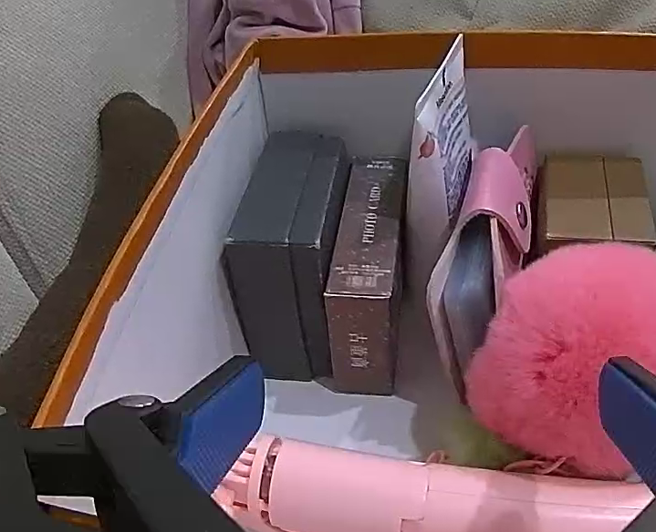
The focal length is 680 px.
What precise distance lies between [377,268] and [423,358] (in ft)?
0.15

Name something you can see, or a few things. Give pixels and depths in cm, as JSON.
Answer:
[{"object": "pink tube", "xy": [432, 503], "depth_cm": 18.4}, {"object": "orange box", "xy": [569, 47], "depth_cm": 23.9}]

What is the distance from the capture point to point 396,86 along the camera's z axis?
260 mm

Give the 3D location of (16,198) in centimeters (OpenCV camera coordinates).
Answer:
(-16.2, -3.2, 32.6)

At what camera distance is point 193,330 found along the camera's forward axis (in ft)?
0.72

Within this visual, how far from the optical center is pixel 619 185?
254mm

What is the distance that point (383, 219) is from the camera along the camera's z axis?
259mm

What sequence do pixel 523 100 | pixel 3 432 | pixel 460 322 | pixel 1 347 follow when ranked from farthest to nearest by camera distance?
pixel 1 347
pixel 523 100
pixel 460 322
pixel 3 432

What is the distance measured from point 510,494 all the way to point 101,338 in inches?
4.69

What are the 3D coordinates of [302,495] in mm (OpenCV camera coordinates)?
(-9, 68, 195)

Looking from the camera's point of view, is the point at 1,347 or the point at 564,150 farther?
the point at 1,347

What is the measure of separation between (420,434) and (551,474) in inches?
2.47

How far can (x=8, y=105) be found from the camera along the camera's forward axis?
0.32m

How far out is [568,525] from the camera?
17.3 centimetres

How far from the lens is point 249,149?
0.858ft

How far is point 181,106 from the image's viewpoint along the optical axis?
450 millimetres

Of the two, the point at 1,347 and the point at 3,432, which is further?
the point at 1,347

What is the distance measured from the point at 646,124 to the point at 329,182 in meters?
0.13
